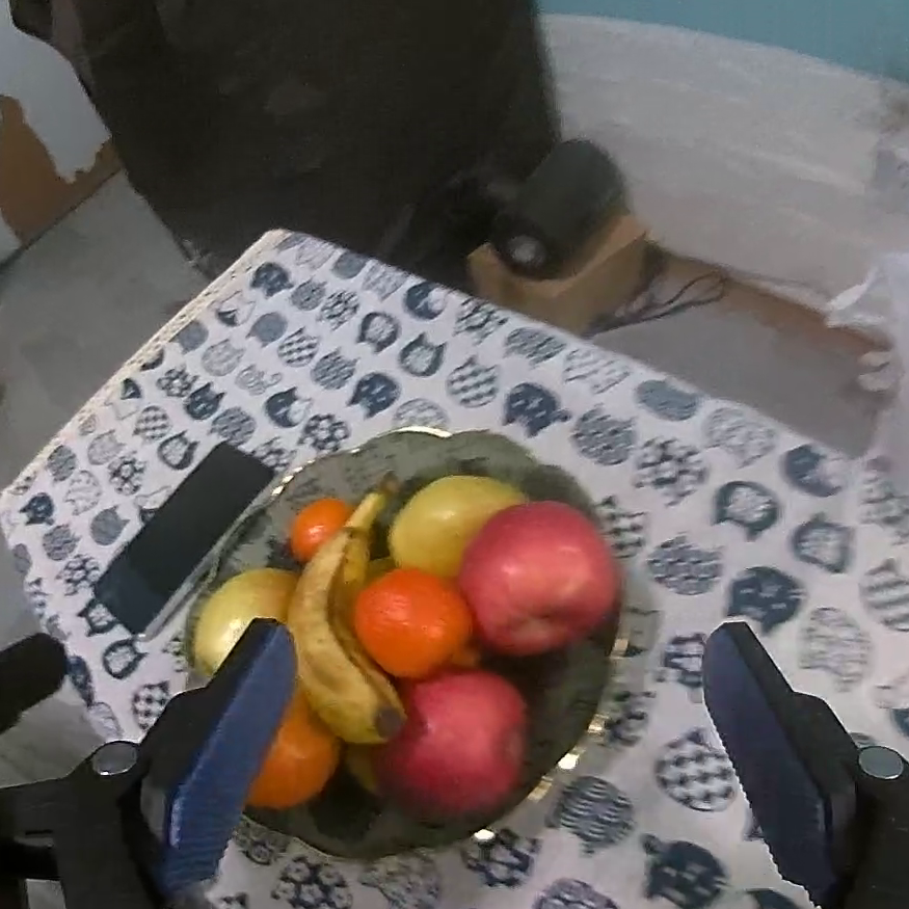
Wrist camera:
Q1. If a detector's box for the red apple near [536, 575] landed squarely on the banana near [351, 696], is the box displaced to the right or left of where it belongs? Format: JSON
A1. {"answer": "left"}

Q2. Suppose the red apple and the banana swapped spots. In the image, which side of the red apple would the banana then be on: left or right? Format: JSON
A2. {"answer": "right"}

